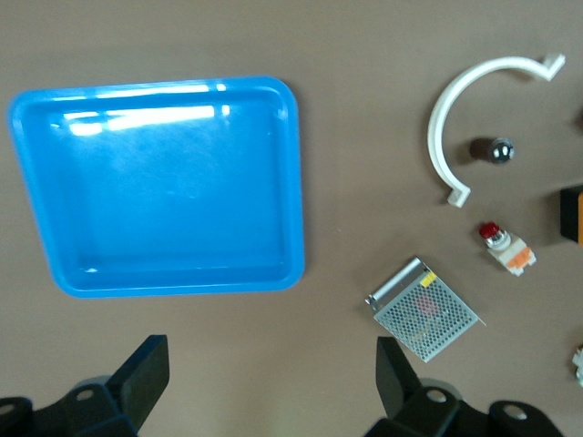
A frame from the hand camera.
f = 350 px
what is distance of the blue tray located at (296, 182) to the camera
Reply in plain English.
The distance between the camera and the blue tray located at (296, 182) comes out to 0.427 m.
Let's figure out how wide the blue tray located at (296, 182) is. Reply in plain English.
In reality, the blue tray located at (296, 182) is 0.337 m wide.
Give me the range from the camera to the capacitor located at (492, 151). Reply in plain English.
The distance between the camera and the capacitor located at (492, 151) comes out to 0.401 m.
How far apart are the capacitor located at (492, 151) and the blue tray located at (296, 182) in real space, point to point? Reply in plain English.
The distance from the capacitor located at (492, 151) to the blue tray located at (296, 182) is 0.228 m.
